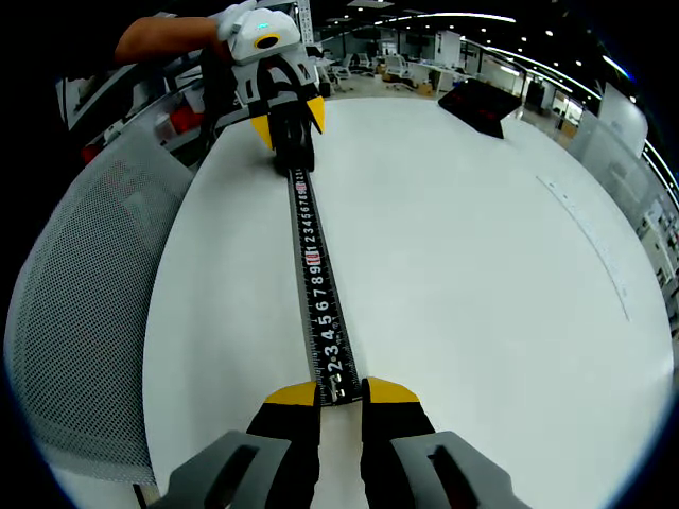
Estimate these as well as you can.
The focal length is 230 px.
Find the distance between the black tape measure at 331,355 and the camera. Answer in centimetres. Looks like 12.3 centimetres.
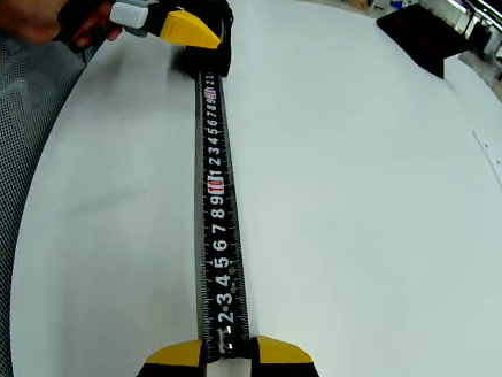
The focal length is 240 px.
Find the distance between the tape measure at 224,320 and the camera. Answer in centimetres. Looks like 10.8 centimetres.
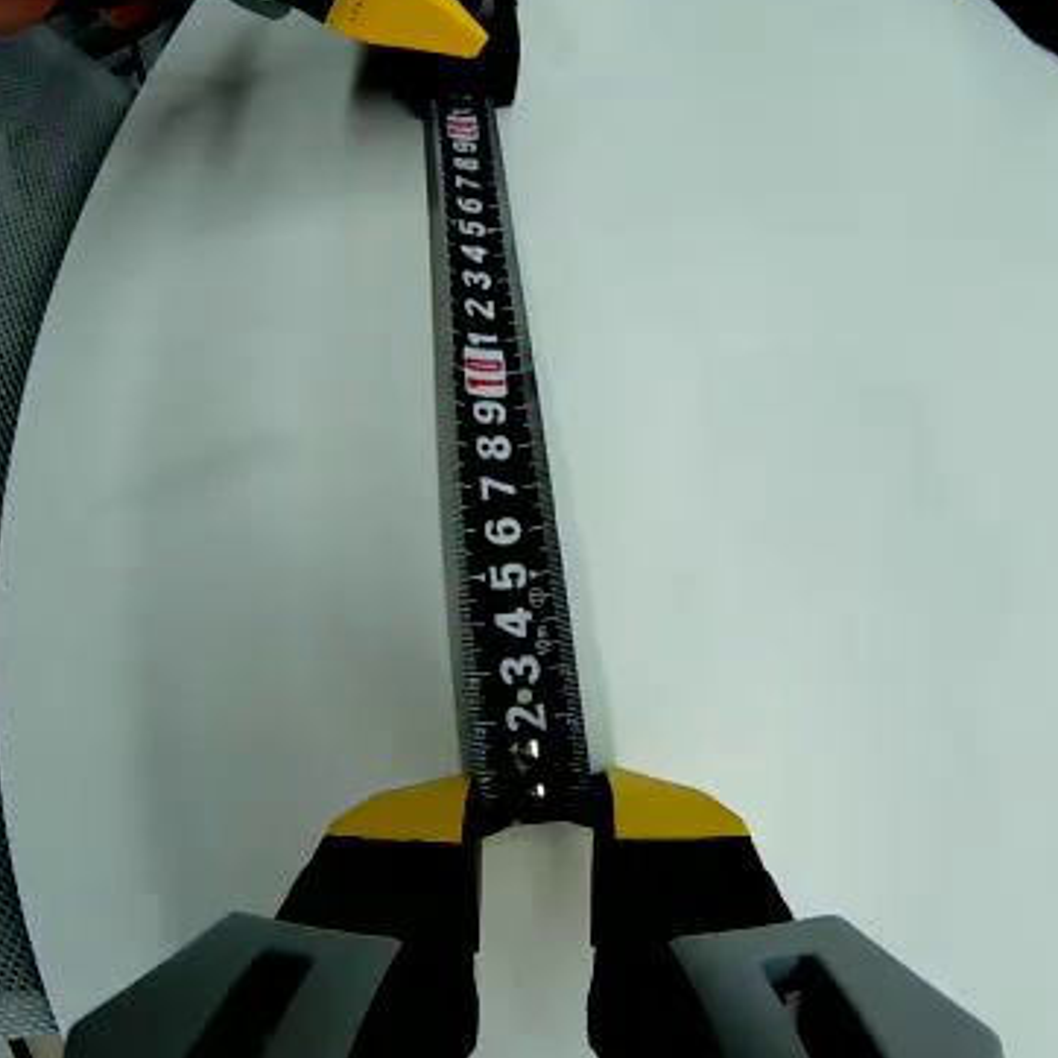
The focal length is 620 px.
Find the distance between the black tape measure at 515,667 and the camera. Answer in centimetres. Looks like 11.3 centimetres.
